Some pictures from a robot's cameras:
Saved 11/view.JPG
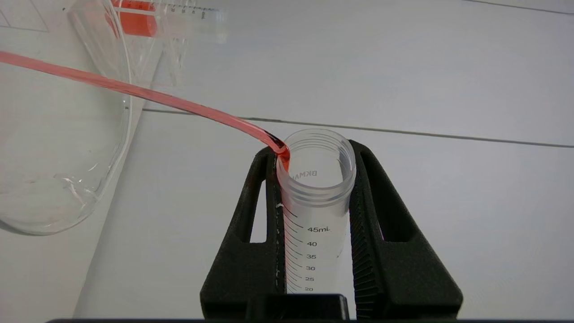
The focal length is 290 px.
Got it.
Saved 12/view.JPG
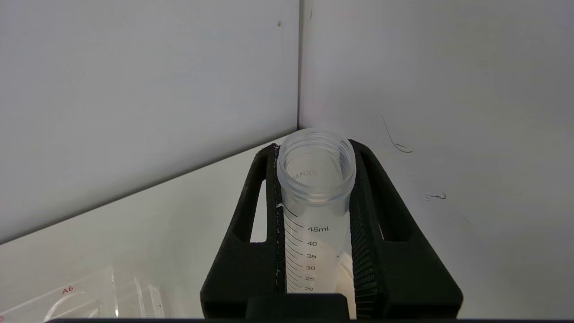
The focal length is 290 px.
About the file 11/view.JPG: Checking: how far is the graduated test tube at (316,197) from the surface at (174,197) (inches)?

10 inches

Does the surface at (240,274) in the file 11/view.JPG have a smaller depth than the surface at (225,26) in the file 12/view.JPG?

yes

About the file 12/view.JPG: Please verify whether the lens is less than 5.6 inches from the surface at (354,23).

no

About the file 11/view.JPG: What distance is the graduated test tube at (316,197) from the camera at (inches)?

5 inches

